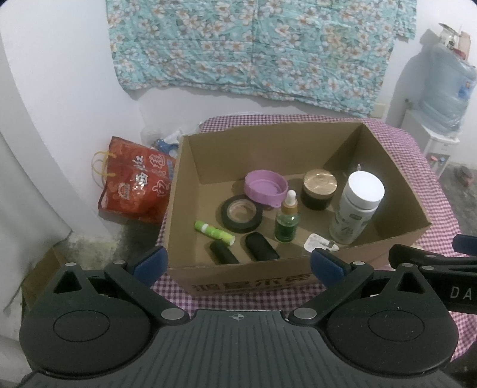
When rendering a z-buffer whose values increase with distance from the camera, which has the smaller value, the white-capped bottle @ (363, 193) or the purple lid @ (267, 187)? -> The white-capped bottle
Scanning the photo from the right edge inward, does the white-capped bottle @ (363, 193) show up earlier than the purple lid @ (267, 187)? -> Yes
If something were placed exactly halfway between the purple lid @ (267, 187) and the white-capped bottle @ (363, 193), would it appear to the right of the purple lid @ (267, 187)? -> Yes
